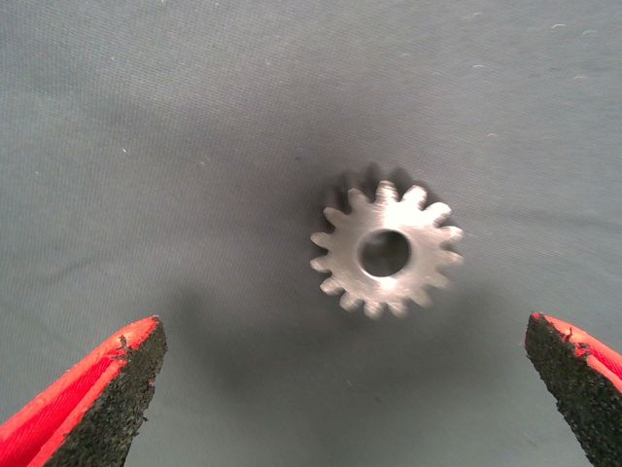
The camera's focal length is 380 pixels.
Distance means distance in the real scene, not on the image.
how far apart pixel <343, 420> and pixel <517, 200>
112mm.
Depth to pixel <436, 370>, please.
148mm.
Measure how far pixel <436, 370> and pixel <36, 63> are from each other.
172mm.
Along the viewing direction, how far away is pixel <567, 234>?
126mm.
